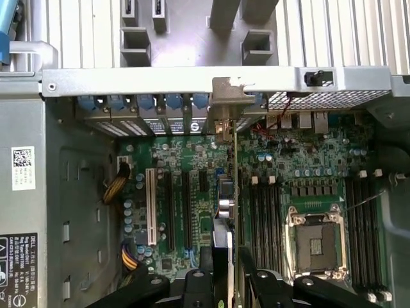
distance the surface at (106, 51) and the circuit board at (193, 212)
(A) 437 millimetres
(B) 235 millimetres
B
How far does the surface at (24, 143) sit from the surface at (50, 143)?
13 millimetres
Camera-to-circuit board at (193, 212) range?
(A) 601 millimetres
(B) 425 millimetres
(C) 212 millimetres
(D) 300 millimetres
D
